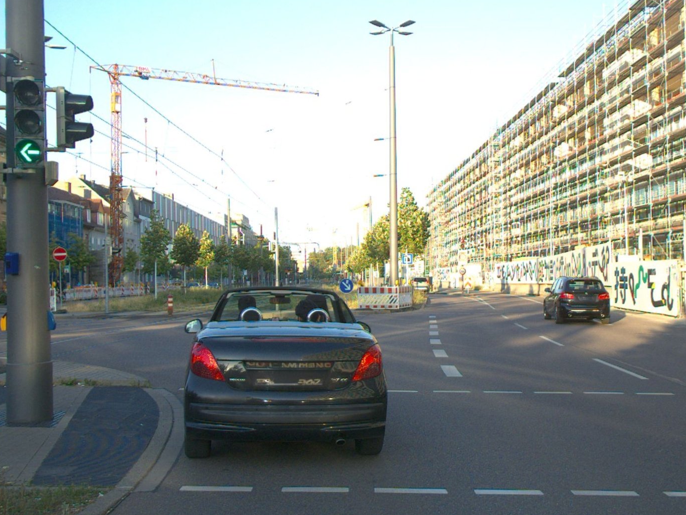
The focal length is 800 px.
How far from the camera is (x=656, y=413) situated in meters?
9.17

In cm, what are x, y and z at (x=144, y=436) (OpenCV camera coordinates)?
(-190, 164, 781)

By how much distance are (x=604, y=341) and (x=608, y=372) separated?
6.84 m

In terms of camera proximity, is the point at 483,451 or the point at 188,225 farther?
the point at 188,225

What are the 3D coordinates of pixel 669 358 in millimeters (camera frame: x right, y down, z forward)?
(6452, 1893, 15651)

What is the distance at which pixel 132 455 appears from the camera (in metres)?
6.90

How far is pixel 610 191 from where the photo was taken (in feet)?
221

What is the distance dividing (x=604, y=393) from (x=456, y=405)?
8.16ft

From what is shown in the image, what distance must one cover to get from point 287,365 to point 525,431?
3.09 metres

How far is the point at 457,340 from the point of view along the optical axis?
1990 cm

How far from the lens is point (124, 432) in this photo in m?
7.79

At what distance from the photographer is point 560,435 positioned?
7784 mm

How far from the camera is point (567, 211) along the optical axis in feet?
248

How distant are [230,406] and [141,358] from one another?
33.6 ft

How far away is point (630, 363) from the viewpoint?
14671 mm

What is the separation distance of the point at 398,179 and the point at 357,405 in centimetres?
3100

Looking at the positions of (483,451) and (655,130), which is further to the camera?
(655,130)

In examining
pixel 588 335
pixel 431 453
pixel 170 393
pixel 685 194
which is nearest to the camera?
pixel 431 453

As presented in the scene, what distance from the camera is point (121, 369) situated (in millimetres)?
13513

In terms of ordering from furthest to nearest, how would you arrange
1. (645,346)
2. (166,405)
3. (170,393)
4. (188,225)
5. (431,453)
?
1. (188,225)
2. (645,346)
3. (170,393)
4. (166,405)
5. (431,453)

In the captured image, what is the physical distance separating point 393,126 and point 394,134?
1.11 feet

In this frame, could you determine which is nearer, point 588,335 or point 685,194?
point 588,335

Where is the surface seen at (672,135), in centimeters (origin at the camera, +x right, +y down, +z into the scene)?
(2195, -770, 5281)
